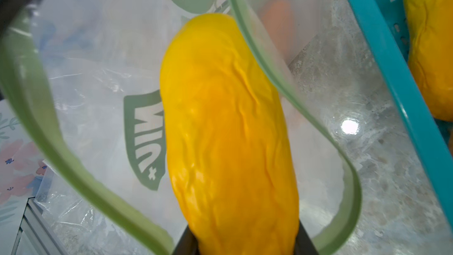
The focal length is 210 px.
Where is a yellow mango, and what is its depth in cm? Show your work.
Pixel: (226, 90)
Endpoints: (167, 167), (289, 145)
Size in the image = √((289 − 167)² + (167 − 145)²) = 124 px
Real size ≈ 4.7 cm
Depth = focal length × real size ÷ size in the image = 210 × 4.7 ÷ 124 = 8.0 cm
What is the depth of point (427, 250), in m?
0.19
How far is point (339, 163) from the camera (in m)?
0.23
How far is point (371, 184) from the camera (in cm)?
21.3
